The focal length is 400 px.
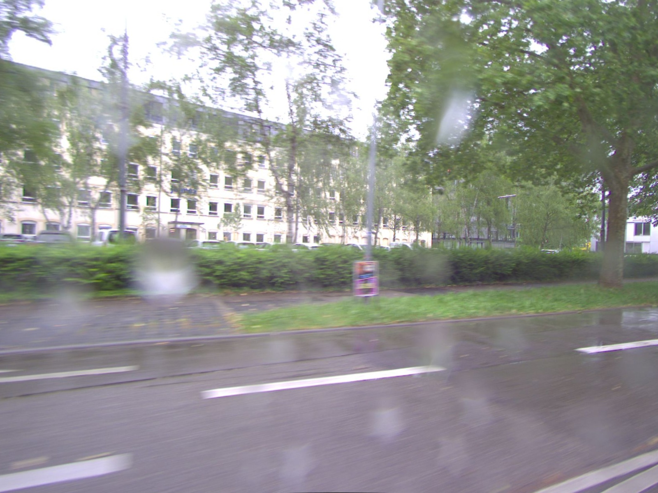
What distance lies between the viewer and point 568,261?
78.8 ft

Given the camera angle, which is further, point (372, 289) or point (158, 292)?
point (158, 292)

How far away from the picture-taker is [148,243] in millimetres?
12260

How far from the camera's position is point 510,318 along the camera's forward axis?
10.9 meters

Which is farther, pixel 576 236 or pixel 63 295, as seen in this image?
pixel 576 236

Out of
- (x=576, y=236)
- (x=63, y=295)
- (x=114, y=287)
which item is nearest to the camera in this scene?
(x=63, y=295)

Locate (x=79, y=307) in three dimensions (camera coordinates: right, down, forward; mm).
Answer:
(-6247, 1461, 10319)

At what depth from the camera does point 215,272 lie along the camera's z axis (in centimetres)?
1271

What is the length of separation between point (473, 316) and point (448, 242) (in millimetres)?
9358

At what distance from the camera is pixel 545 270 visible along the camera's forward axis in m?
22.4

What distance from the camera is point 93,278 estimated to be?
1124cm

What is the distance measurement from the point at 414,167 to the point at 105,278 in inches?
436

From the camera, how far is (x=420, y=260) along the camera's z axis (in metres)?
17.1

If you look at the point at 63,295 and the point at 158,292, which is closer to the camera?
the point at 63,295

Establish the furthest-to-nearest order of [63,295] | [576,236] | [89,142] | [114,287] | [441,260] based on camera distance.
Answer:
[576,236], [89,142], [441,260], [114,287], [63,295]

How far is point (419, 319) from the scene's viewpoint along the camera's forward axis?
926cm

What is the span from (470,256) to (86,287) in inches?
613

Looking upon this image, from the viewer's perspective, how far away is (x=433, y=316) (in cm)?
963

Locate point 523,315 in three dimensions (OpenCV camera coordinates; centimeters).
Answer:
(545, 187, 1119)

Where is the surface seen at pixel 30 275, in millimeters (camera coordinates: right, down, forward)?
(-7621, 707, 10563)

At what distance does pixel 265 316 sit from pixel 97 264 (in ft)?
18.6

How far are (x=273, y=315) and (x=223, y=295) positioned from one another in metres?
4.06

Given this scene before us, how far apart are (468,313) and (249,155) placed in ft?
32.5
